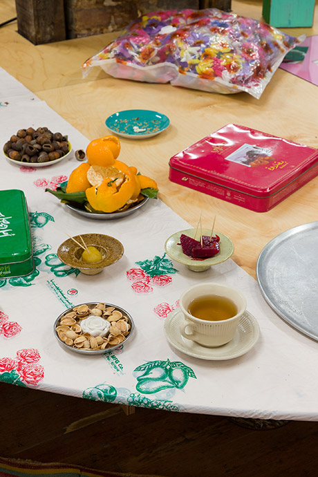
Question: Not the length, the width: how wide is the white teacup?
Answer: about 0.09 m

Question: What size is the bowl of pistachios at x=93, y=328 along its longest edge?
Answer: about 0.12 m

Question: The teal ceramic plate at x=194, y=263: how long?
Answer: about 0.11 m

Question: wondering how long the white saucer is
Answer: about 0.13 m

